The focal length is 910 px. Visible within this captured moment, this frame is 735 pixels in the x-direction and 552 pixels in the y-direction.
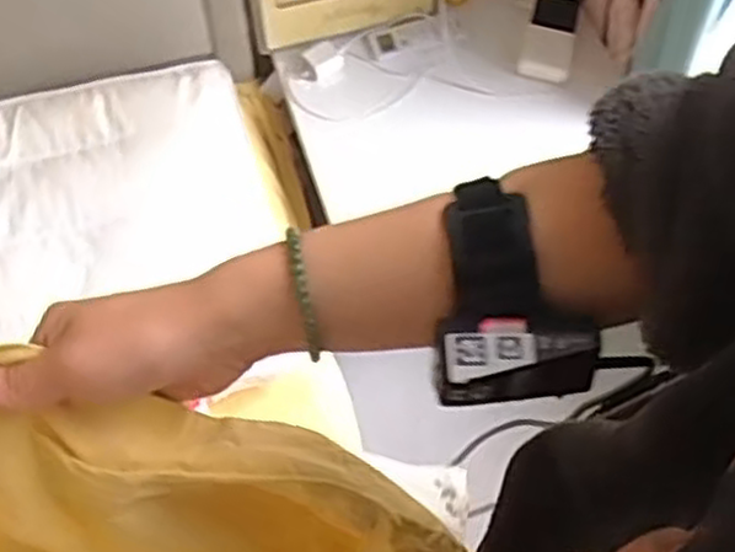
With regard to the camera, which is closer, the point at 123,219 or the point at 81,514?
the point at 81,514

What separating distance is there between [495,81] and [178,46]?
443 millimetres

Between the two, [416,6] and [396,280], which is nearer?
[396,280]

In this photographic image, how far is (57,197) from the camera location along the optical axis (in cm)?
99.9

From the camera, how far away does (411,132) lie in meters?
1.202

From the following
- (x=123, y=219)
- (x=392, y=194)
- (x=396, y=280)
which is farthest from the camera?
(x=392, y=194)

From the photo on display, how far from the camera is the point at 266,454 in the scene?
0.446 meters

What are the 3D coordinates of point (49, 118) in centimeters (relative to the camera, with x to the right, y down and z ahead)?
(-36.4, -18.0, 105.1)

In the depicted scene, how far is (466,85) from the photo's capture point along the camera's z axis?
48.02 inches

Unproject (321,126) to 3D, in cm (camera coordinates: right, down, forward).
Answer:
(-6.0, -19.6, 119.4)

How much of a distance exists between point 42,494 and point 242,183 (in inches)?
26.84

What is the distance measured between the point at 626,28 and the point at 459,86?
0.228m

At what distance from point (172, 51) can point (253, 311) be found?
0.976 m

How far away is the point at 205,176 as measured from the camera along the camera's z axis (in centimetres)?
105.0

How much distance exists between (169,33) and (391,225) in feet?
3.185

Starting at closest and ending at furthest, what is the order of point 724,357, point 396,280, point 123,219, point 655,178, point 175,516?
point 724,357, point 655,178, point 396,280, point 175,516, point 123,219

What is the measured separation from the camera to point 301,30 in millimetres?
1215

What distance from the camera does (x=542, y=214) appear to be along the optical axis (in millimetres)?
375

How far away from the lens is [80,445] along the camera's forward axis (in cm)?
41.8

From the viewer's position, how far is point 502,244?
0.380 m

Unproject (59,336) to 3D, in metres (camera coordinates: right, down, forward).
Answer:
(-0.134, 0.026, 0.396)

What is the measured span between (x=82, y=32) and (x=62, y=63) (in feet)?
0.293
